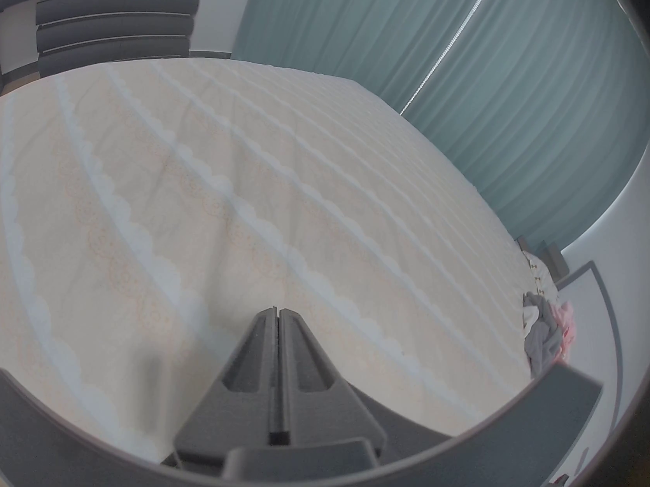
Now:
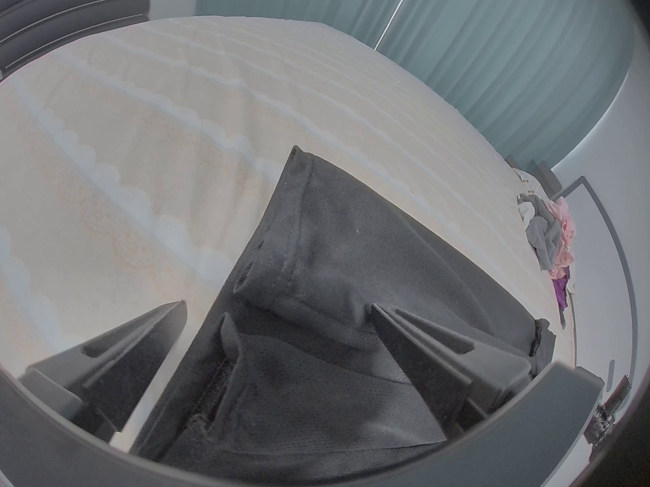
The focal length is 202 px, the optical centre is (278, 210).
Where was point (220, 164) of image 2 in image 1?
[161, 335]
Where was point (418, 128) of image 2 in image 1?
[435, 236]
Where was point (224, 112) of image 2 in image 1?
[188, 241]
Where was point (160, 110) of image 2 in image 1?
[114, 223]
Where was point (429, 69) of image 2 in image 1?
[453, 139]
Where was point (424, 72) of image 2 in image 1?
[447, 143]
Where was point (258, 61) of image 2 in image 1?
[264, 140]
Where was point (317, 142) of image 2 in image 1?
[299, 297]
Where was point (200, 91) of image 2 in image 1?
[171, 194]
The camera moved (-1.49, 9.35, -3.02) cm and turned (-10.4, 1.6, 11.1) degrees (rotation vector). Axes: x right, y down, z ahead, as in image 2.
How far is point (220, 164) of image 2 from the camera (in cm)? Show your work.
In image 1: (161, 335)
Lens distortion: too large to triangulate
Depth by eye: about 13.1 cm
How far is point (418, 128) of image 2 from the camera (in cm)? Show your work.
In image 1: (435, 236)
Lens distortion: too large to triangulate
Depth by eye: about 30.4 cm
